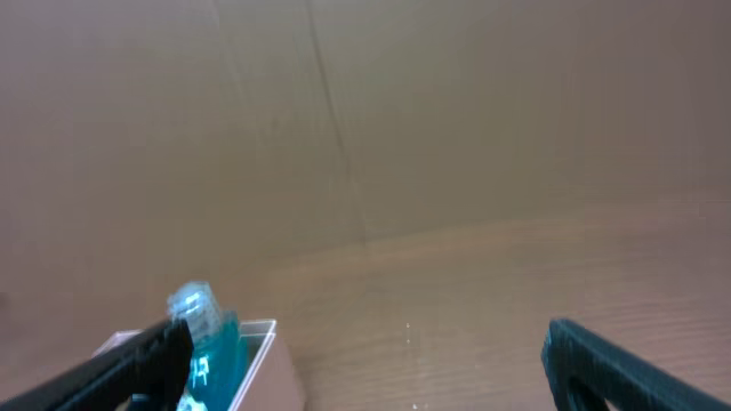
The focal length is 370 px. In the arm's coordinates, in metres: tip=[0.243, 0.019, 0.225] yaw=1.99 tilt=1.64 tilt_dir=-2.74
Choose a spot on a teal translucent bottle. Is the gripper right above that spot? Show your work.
Teal translucent bottle: at (219, 361)
Going straight down, the gripper lands: below the picture
Offset right in the picture ~ -0.137 m
Offset up in the picture ~ 0.145 m
Picture right, in the arm's axes = (cos(yaw), sin(yaw)) = (cos(1.99), sin(1.99)) = (-0.407, 0.913)
Picture up, in the arm's axes = (-sin(yaw), cos(yaw)) = (-0.913, -0.407)
Move = offset right * picture right + offset up * picture up = -0.137 * (-0.407, 0.913) + 0.145 * (-0.913, -0.407) = (-0.077, -0.184) m
Target = tip + move = (0.243, 0.019) + (-0.077, -0.184) = (0.166, -0.165) m
Length of the move = sqrt((-0.077)**2 + (-0.184)**2) = 0.199 m
Lined up (within 0.02 m)? 0.199 >= 0.02, so no
